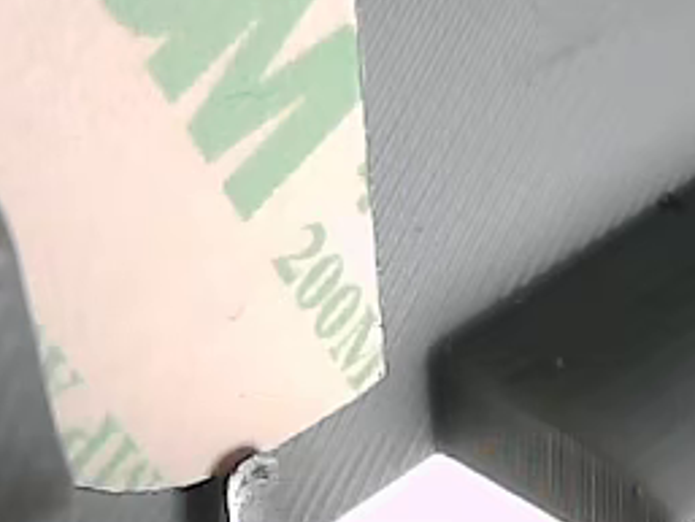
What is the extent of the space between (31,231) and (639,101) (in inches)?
1.97

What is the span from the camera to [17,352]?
67 mm

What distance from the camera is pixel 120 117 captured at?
3.66 inches

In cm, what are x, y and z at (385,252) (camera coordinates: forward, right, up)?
(11.3, 0.2, 0.0)

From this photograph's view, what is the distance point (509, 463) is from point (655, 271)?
17 millimetres

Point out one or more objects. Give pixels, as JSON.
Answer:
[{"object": "protective film", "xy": [79, 60]}]

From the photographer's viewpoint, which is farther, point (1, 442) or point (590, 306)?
point (590, 306)

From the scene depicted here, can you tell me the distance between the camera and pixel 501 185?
118 mm

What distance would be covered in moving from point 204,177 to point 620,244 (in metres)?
0.039

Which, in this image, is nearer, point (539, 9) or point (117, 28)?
point (117, 28)

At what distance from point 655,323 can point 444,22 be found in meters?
0.026

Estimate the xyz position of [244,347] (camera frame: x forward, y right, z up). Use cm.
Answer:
(10.5, -0.6, -0.5)

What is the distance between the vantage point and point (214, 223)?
100 mm

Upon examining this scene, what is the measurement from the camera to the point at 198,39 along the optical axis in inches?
3.73

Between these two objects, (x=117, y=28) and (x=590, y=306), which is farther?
(x=590, y=306)

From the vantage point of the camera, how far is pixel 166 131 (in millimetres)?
95

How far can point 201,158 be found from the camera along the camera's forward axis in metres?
0.098

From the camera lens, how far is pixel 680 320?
0.121 m
